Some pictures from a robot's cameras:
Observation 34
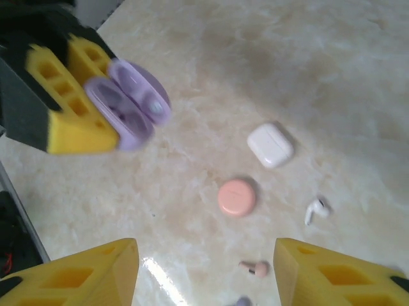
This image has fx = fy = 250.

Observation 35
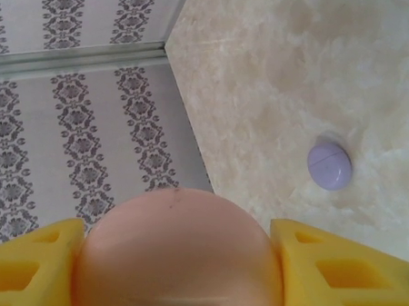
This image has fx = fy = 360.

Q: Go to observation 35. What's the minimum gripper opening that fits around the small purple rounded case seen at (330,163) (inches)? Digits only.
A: 1.7
